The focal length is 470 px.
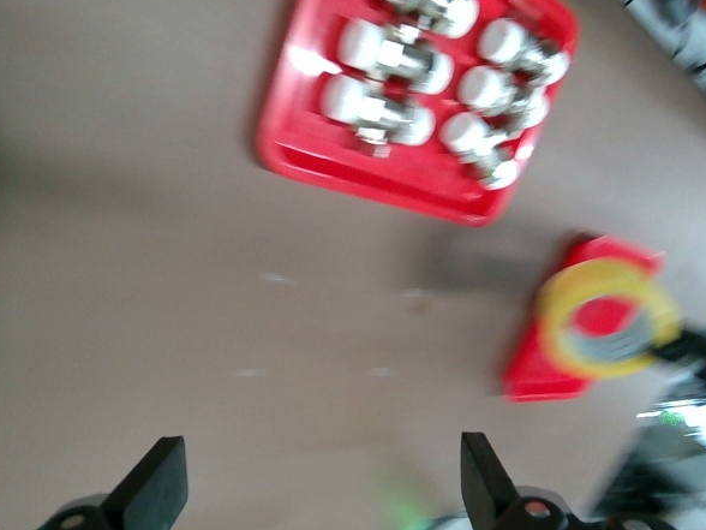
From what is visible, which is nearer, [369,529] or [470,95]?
[470,95]

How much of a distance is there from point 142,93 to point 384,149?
241 mm

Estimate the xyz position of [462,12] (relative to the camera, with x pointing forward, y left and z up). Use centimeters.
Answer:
(44.4, -10.6, 24.2)

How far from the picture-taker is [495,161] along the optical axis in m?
0.55

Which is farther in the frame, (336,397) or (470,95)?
(336,397)

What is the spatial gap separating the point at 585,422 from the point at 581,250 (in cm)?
56.1

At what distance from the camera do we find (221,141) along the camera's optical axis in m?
0.42

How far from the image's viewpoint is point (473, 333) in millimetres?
730

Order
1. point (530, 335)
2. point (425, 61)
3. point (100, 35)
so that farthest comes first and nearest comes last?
point (530, 335)
point (425, 61)
point (100, 35)

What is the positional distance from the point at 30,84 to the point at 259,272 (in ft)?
0.83

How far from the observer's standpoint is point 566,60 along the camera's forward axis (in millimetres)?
534

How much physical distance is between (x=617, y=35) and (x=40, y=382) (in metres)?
0.77

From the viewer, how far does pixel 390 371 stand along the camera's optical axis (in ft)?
2.22

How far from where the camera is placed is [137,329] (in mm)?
462

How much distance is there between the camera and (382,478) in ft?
2.60

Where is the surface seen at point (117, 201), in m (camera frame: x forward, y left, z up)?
(0.400, 0.203, 0.055)

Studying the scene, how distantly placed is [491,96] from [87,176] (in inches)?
15.87

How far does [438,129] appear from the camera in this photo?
523 millimetres

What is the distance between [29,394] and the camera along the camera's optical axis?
43.9cm

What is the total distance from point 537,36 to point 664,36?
0.26 metres

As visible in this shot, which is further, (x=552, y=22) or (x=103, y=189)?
(x=552, y=22)

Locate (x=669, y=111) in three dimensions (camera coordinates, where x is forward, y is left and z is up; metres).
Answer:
(0.718, -0.494, 0.240)

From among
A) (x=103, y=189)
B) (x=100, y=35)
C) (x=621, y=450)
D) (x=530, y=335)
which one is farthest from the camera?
(x=621, y=450)
